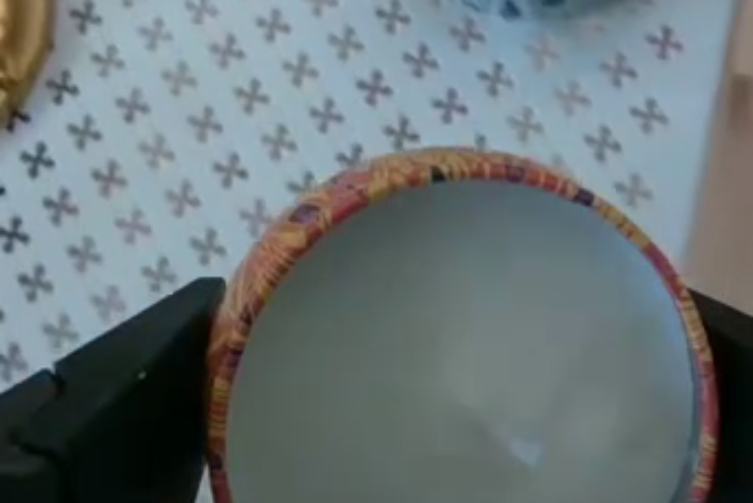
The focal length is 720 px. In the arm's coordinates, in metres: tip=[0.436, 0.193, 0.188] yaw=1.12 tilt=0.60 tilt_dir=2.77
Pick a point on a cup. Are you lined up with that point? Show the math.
Cup: pixel (463, 393)
Spot straight below the gripper: (440, 308)
Offset right in the picture ≈ 0.003 m
Offset up in the picture ≈ -0.012 m
Picture right, in the arm's axes = (cos(yaw), sin(yaw)) = (cos(1.12), sin(1.12)) = (0.436, 0.900)
Picture up, in the arm's axes = (-sin(yaw), cos(yaw)) = (-0.900, 0.436)
Move = offset right × picture right + offset up × picture up = 0.003 × (0.436, 0.900) + (-0.012) × (-0.900, 0.436) = (0.012, -0.003) m
Target = tip + move = (0.436, 0.193) + (0.012, -0.003) = (0.448, 0.190) m
Length of the move = √(0.012² + (-0.003)²) = 0.012 m
Lined up (within 0.02 m)? 0.012 < 0.02, so yes
